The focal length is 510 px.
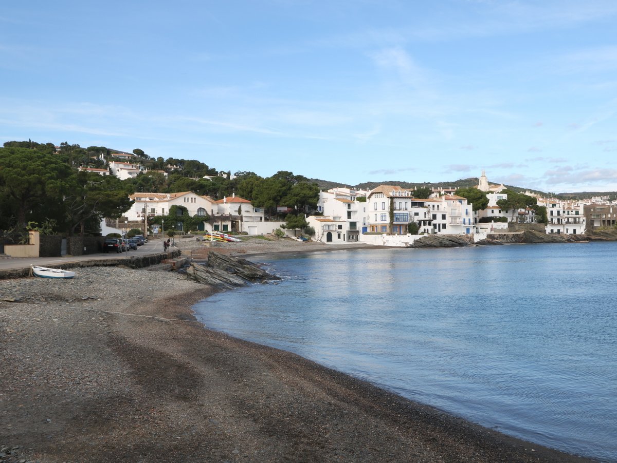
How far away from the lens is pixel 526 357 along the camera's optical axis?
1895cm

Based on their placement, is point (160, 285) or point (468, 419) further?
point (160, 285)

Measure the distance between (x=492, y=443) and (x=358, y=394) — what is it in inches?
140

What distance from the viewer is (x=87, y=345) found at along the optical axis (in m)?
15.6

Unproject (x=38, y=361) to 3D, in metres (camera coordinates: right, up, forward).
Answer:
(-6.87, -3.32, 13.05)

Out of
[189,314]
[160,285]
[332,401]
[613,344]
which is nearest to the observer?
[332,401]

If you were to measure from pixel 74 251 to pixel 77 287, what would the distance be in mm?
16873

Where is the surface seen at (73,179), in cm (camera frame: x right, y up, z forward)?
(-2119, 467, 4628)

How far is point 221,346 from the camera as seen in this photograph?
17391mm

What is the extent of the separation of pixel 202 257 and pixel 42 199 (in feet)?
84.5

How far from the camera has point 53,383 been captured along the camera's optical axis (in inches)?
450

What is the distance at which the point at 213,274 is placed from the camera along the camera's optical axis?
4291cm

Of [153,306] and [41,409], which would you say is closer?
[41,409]

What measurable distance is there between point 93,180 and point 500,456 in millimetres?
53962

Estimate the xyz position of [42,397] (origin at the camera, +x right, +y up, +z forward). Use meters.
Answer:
(-5.44, -3.39, 10.49)

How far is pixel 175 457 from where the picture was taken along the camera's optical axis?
8.12 m

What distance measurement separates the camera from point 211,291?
124 ft

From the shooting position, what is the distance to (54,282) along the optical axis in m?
27.6

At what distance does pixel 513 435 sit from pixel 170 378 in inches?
317

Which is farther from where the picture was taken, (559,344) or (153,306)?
(153,306)

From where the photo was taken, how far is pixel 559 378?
16.1 m

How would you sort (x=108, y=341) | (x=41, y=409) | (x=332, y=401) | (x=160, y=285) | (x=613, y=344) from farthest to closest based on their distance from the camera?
1. (x=160, y=285)
2. (x=613, y=344)
3. (x=108, y=341)
4. (x=332, y=401)
5. (x=41, y=409)

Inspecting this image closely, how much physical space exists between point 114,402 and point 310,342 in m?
11.1
